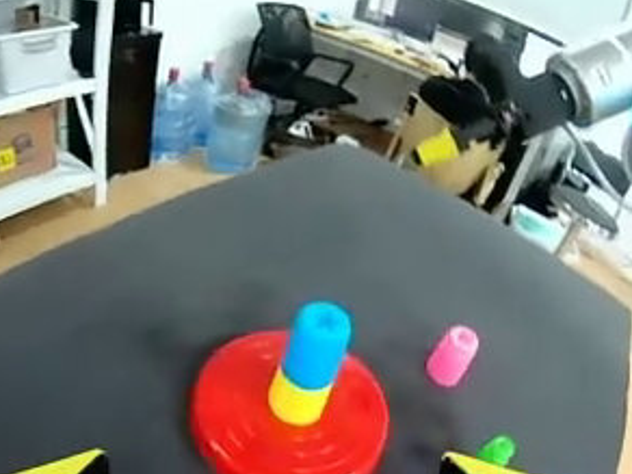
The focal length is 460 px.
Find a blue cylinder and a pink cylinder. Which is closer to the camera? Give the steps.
Blue cylinder: at (321, 336), depth: about 30.8 cm
Pink cylinder: at (455, 349), depth: about 43.3 cm
Depths: 30.8 < 43.3
Closer: blue cylinder
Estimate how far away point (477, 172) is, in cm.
181.8
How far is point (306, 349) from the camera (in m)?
0.318
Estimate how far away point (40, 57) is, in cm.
122.0
